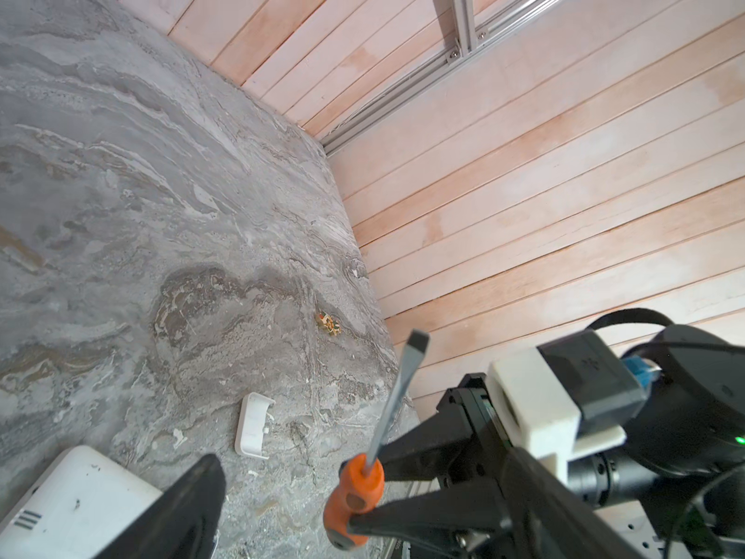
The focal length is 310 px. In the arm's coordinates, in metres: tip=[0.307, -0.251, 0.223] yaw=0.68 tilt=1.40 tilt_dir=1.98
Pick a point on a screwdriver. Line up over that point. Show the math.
Screwdriver: at (355, 497)
Spot straight below the gripper: (55, 543)
Error right in the picture ≈ 0.063 m
Error up in the picture ≈ 0.011 m
Picture right, in the arm's axes = (cos(yaw), sin(yaw)) = (cos(0.68), sin(0.68)) = (0.778, 0.629)
Picture up, in the arm's axes = (-sin(yaw), cos(yaw)) = (-0.629, 0.778)
Move = error right * picture right + error up * picture up = 0.063 * (0.778, 0.629) + 0.011 * (-0.629, 0.778) = (0.042, 0.048) m
New position = tip + move = (0.307, -0.251) + (0.042, 0.048) = (0.349, -0.203) m
Length of the move = sqrt(0.042^2 + 0.048^2) = 0.064 m
Lined up before moving (within 0.02 m)? 0.064 >= 0.02, so no
